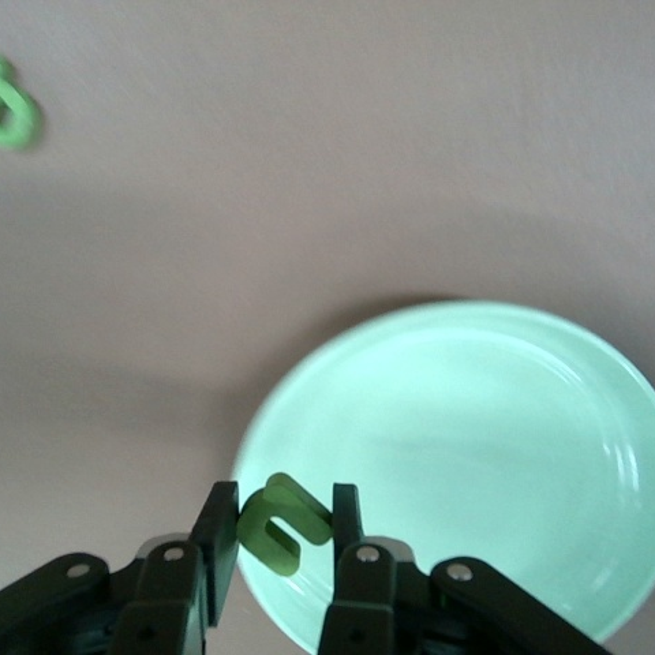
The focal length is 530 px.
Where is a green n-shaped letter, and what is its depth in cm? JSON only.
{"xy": [283, 498], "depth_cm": 15.1}
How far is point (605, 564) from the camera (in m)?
0.254
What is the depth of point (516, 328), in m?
0.215
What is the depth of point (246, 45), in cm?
20.6
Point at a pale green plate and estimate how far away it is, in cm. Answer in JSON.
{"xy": [498, 437], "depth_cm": 24.4}
